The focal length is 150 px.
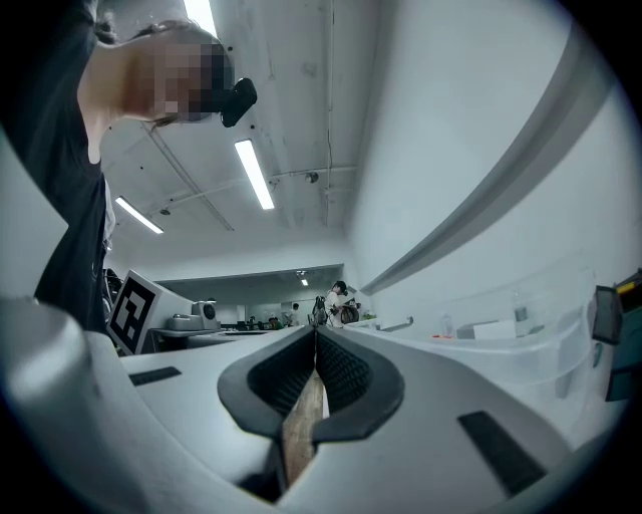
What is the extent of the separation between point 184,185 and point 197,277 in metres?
2.295

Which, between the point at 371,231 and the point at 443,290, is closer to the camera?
the point at 443,290

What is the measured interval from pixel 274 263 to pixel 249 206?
1420 millimetres

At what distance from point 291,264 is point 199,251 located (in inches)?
104.84

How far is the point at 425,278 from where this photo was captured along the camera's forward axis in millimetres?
1218

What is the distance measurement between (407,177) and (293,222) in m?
2.840

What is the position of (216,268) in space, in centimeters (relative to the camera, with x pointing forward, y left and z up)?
(342.2, 256.5, -39.8)

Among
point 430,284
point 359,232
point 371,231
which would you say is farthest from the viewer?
point 359,232

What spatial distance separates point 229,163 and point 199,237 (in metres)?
2.664

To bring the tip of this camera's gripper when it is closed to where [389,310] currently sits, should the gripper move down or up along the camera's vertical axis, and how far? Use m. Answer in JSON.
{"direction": "down", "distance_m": 0.797}

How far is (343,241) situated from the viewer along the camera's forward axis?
3616mm

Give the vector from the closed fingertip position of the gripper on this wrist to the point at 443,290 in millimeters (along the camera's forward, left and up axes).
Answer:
(885, -1018, -250)

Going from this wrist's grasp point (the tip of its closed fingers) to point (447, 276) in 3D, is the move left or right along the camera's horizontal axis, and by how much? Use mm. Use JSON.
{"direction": "right", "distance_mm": 1005}

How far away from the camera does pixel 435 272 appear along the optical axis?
42.54 inches

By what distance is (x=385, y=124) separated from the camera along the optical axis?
1.149 meters

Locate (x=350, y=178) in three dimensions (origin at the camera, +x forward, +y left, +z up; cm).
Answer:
(241.0, -56.5, 127.6)

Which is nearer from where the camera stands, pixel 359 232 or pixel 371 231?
pixel 371 231

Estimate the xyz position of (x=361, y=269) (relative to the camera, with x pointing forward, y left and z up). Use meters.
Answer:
(2.731, -0.815, -0.309)

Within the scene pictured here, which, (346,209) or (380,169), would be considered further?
(346,209)

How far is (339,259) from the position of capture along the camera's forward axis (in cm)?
347.3

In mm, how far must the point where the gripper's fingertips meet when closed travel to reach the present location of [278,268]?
3466

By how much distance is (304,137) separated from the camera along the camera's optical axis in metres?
1.890

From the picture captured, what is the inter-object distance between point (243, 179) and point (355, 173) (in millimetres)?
2009

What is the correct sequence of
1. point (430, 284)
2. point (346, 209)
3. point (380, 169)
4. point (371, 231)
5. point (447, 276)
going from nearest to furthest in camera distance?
point (447, 276)
point (430, 284)
point (380, 169)
point (371, 231)
point (346, 209)

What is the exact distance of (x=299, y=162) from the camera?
227.4cm

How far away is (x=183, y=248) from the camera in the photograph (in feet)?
11.699

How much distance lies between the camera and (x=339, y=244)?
11.801ft
